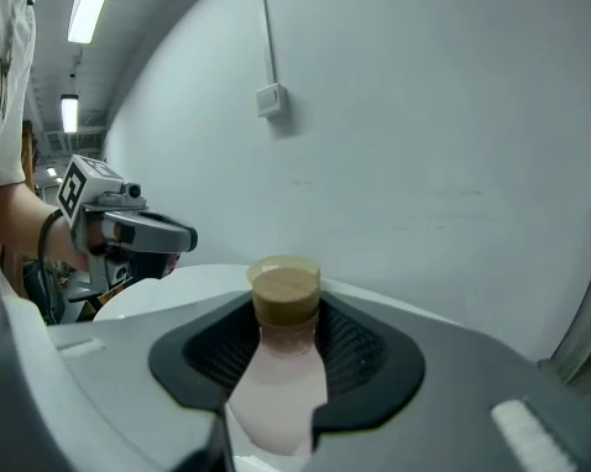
What's the as-the-crow-flies distance from pixel column 223, row 63 to the little bottle near column 284, row 375 in cm? Tell me briefly.
My estimate is 101.5 centimetres.
is the little bottle near column 284, row 375 behind pixel column 223, row 63 depth-wise
Nope
If I'm looking through this camera, how far away is pixel column 294, row 237 in cm? Tell me briefly.
Estimated at 63.3 centimetres.
Say how far pixel column 184, row 262 is from pixel column 360, row 192. Answer in cm. Tell me briefly.
That's roughly 119.7 centimetres.
Which one is less deep in the scene, pixel column 450, row 124 or pixel column 314, row 147? Tell me briefly.
Pixel column 450, row 124, I think.
Give me the depth of pixel column 184, row 262. Answer in cm. Tell me briefly.
The camera is 117.1 centimetres from pixel column 184, row 262.
